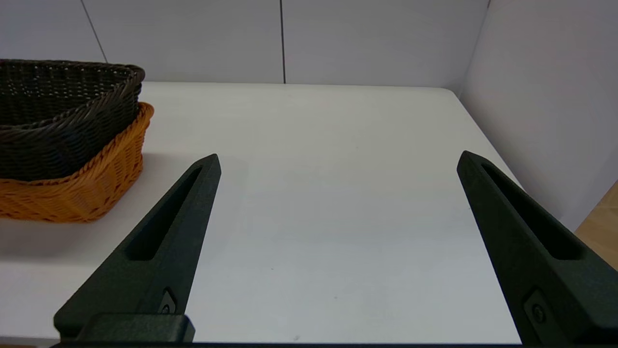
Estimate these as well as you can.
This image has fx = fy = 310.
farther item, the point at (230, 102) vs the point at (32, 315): the point at (230, 102)
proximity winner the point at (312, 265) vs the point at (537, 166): the point at (312, 265)
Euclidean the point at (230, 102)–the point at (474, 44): 48.9 cm
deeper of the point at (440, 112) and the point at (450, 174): the point at (440, 112)
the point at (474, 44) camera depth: 60.4 cm
